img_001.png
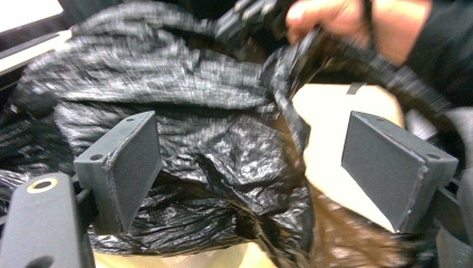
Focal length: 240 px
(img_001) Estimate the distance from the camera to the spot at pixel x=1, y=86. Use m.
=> 1.534 m
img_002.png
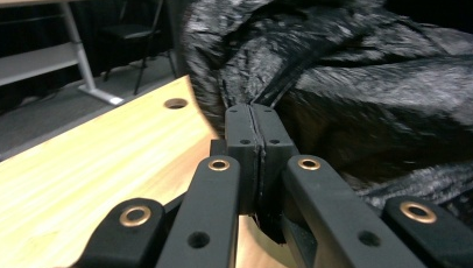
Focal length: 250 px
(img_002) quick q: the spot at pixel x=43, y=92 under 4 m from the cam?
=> yes
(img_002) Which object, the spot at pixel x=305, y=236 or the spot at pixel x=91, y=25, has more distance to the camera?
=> the spot at pixel x=91, y=25
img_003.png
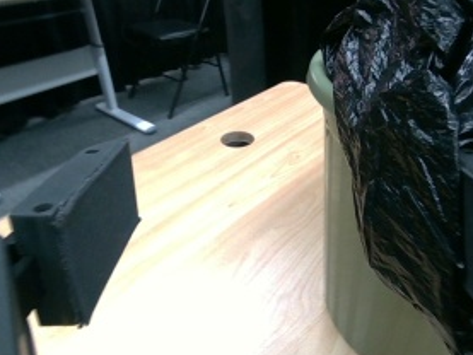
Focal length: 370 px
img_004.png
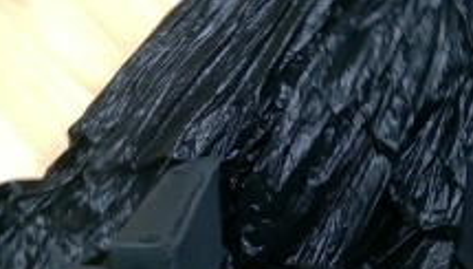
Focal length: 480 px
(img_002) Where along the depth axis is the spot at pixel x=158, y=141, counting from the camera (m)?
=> 0.416 m
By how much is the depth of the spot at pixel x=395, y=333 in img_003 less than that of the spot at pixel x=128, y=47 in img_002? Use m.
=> 2.017 m
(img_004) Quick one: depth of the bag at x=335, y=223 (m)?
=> 0.117 m
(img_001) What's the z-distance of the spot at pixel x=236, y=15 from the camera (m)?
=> 0.261 m
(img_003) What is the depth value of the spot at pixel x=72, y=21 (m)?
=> 1.981 m
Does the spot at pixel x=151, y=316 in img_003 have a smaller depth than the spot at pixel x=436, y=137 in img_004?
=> no
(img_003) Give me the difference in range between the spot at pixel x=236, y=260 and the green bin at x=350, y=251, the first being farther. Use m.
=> 0.129 m
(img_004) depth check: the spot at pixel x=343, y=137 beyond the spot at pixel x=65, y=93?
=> no
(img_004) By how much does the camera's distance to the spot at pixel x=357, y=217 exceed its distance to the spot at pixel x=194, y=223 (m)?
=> 0.040 m
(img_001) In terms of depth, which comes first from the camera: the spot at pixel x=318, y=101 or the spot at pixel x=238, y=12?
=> the spot at pixel x=238, y=12
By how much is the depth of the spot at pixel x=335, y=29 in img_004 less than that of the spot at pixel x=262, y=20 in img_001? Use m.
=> 0.096 m
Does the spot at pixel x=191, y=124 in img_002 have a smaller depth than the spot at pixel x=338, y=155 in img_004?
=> no
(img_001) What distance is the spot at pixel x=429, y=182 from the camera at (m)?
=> 0.066 m
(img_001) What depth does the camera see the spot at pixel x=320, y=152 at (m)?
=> 0.369 m
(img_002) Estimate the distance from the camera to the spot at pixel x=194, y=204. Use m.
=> 0.061 m
